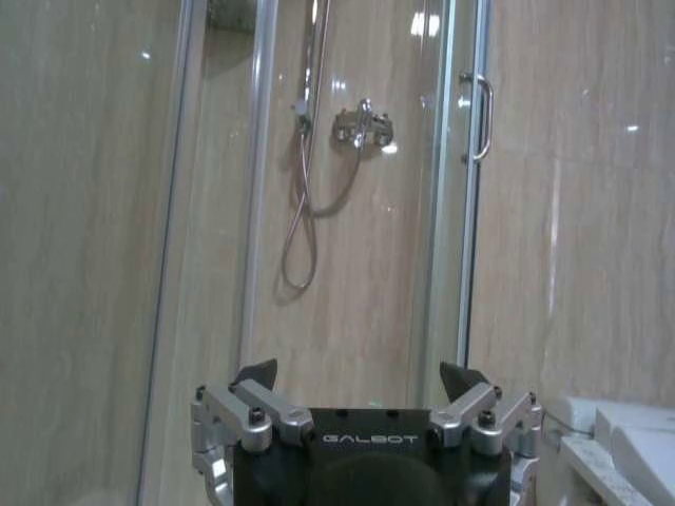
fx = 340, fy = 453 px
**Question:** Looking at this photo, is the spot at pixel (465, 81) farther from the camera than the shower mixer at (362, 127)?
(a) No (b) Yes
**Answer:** a

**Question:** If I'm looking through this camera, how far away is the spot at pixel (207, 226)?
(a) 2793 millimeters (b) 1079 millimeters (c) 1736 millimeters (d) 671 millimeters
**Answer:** b

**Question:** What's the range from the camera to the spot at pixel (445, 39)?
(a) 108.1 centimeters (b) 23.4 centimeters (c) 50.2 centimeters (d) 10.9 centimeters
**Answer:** a

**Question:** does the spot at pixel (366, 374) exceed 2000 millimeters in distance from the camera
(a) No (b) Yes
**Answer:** a

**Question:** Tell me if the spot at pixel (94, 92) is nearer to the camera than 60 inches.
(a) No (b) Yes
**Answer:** b

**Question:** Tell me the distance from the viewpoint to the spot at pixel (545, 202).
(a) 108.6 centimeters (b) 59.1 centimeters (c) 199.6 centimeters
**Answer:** a

